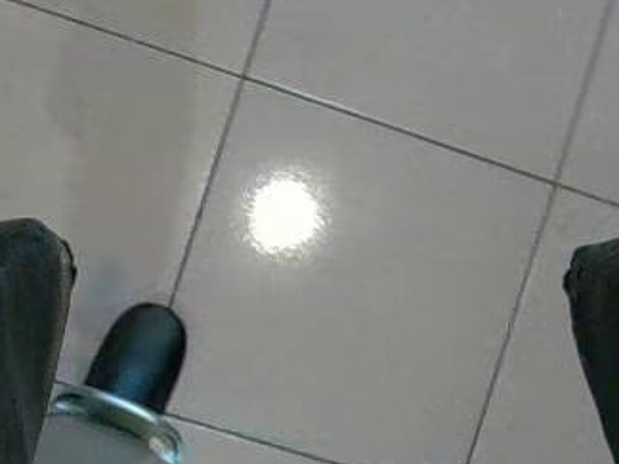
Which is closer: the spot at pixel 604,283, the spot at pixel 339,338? the spot at pixel 604,283
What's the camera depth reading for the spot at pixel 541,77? 70.2 cm
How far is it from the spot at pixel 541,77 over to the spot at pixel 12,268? 67.9 cm
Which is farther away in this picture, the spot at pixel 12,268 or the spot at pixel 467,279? the spot at pixel 467,279
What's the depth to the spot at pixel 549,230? 70.6 cm
